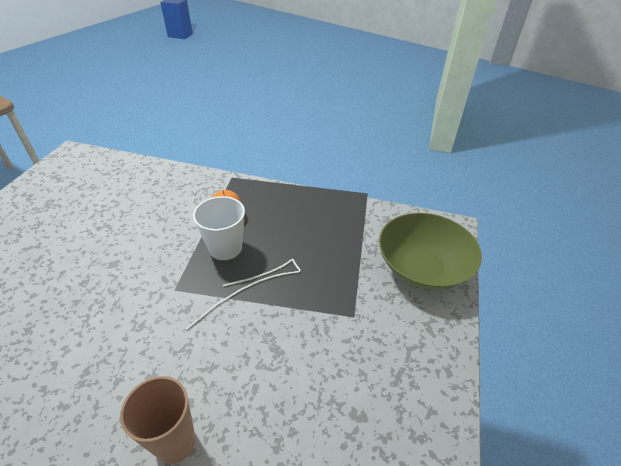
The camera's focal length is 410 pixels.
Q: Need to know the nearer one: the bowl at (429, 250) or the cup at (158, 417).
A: The cup.
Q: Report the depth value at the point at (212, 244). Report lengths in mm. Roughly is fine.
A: About 738 mm.
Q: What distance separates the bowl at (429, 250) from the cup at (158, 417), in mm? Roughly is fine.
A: About 543 mm.
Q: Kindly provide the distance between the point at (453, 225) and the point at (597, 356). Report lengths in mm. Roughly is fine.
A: About 1007 mm.
